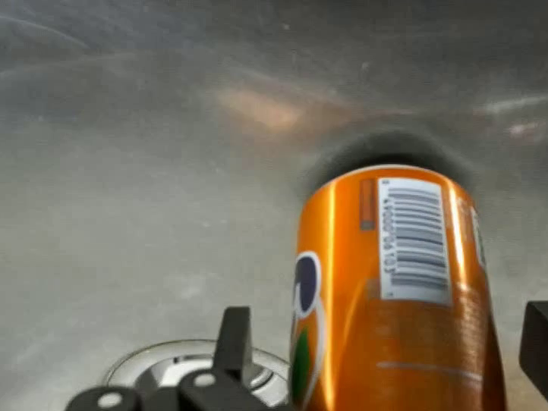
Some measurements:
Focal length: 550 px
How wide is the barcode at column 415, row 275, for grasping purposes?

0.7 in

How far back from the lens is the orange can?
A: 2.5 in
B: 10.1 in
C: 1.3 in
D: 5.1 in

D

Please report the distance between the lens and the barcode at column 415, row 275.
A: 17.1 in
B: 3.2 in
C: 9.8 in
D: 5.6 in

D

